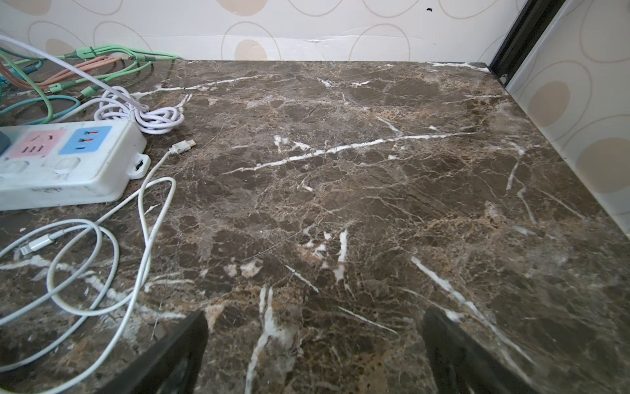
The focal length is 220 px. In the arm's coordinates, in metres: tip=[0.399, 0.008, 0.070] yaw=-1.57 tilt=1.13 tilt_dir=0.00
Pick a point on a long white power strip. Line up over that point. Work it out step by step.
Long white power strip: pixel (64, 163)
Where the gripper would land: (315, 341)
Error right in the picture ≈ -0.210 m
Error up in the picture ≈ 0.112 m
Picture right, in the arm's axes = (cos(yaw), sin(yaw)) = (cos(-1.57), sin(-1.57)) = (0.001, -1.000)
Picture up, in the arm's axes = (-sin(yaw), cos(yaw)) = (1.000, 0.001)
Move = error right * picture right + error up * picture up = -0.210 * (0.001, -1.000) + 0.112 * (1.000, 0.001) = (0.112, 0.210) m
Goal = tip + move = (0.399, 0.008) + (0.112, 0.210) = (0.511, 0.218) m
Length of the move = sqrt(0.112^2 + 0.210^2) = 0.238 m
Already lined up (within 0.02 m)? 0.238 >= 0.02, so no
